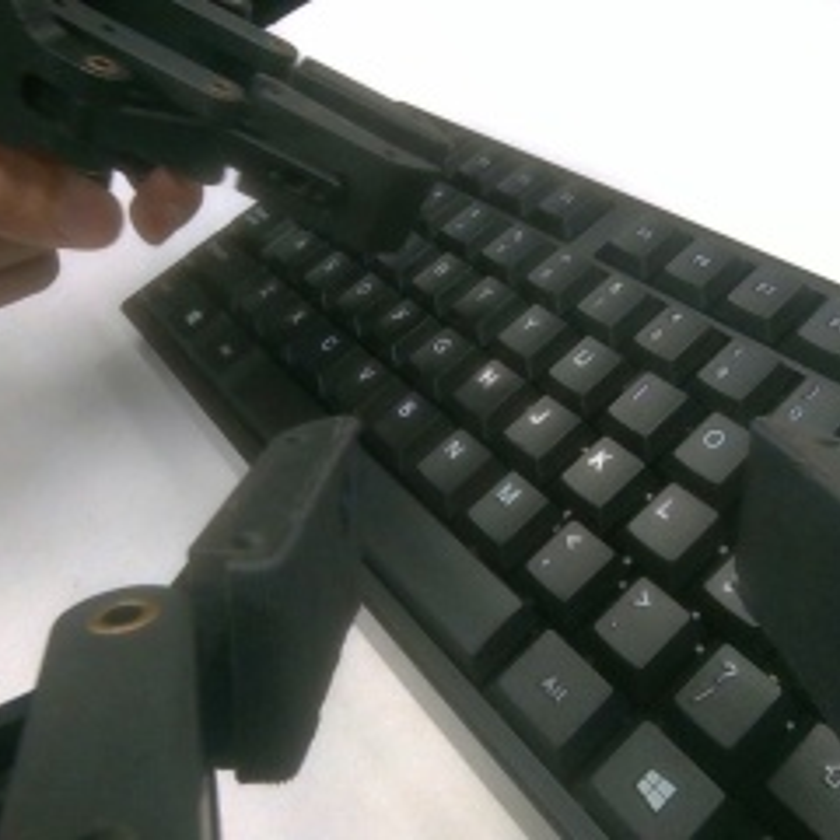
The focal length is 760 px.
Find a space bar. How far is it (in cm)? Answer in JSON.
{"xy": [470, 610], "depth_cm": 15.1}
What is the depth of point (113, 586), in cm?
20.3
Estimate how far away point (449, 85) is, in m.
0.322
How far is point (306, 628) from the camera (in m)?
0.073
